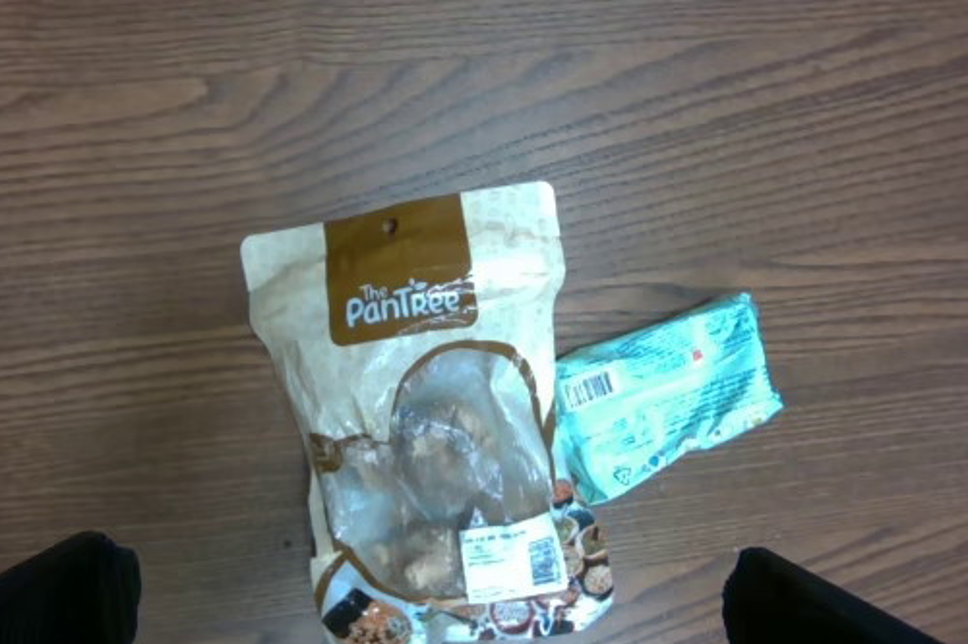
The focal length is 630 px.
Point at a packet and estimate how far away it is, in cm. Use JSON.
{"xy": [401, 292], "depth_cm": 29.0}
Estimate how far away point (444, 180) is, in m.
0.323
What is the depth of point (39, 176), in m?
0.302
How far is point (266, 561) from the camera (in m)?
0.327
